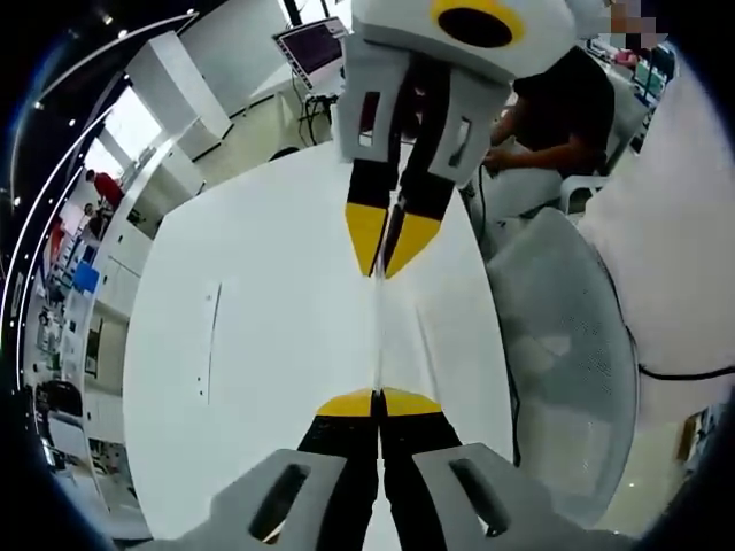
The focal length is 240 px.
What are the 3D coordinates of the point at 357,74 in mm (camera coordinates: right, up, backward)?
(-8, 92, -83)

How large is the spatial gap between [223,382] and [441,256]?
498 mm

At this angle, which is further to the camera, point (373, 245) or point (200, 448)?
point (200, 448)

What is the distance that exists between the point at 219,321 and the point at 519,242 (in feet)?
1.986

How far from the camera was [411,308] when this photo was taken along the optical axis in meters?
0.386

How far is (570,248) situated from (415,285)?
0.252 meters

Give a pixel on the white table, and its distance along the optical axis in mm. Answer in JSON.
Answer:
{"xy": [254, 344], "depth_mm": 419}

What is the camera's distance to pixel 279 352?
40.1 centimetres

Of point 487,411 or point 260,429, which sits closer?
point 487,411

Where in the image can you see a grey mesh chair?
(563, 344)

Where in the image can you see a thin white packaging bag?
(380, 334)

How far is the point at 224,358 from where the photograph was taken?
0.420 m

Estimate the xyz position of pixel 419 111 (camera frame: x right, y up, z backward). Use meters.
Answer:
(0.027, 0.098, -0.120)

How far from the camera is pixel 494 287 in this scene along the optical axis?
378mm

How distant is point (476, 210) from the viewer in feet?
2.524

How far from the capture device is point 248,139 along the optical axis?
2644 mm

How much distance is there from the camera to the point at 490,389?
0.300 m

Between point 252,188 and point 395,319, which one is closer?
point 395,319

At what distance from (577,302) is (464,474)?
1.010 feet

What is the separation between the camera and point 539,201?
0.645 meters
